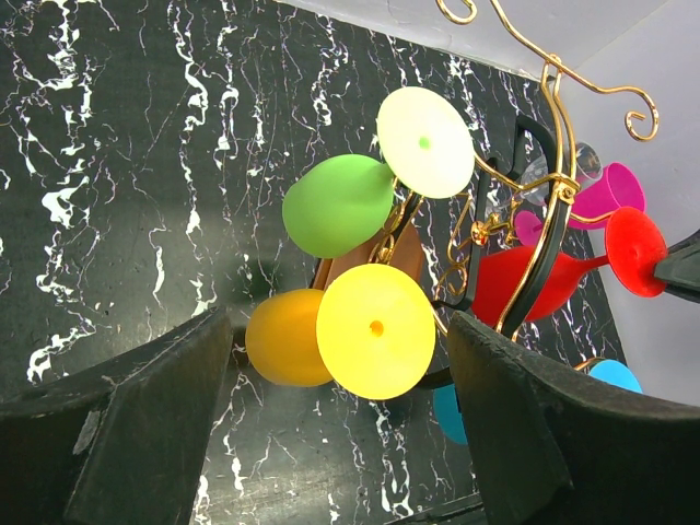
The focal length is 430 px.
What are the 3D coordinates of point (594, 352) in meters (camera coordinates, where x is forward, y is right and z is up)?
(0.711, 0.423, -0.146)

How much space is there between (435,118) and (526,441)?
0.237 meters

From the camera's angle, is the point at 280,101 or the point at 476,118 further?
the point at 476,118

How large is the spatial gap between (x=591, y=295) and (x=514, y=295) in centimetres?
56.8

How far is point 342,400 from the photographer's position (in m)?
0.483

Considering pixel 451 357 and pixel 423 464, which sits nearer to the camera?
pixel 451 357

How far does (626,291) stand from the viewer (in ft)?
2.537

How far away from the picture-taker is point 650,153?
29.69 inches

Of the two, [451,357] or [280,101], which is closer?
[451,357]

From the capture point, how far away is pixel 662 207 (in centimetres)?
73.4

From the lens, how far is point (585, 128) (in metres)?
0.865

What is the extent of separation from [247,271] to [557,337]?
1.653 feet

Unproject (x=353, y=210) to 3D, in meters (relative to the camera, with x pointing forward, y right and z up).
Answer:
(0.332, 0.009, 0.042)

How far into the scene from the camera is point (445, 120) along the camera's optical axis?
11.11 inches

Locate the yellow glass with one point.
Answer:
(290, 334)

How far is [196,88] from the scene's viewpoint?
515mm

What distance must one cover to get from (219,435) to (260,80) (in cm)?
43.5

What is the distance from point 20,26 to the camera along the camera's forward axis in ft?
1.449
